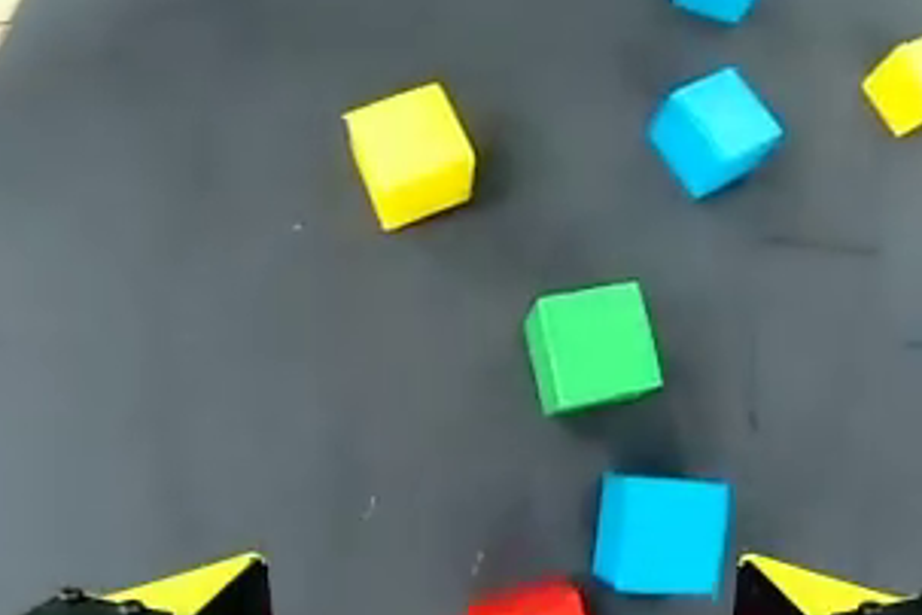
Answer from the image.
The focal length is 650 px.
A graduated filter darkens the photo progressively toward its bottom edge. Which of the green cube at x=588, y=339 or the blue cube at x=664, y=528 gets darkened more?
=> the blue cube
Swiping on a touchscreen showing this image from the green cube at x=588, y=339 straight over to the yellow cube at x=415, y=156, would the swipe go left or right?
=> left
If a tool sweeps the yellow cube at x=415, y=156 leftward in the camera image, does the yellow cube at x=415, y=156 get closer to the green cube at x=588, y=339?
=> no
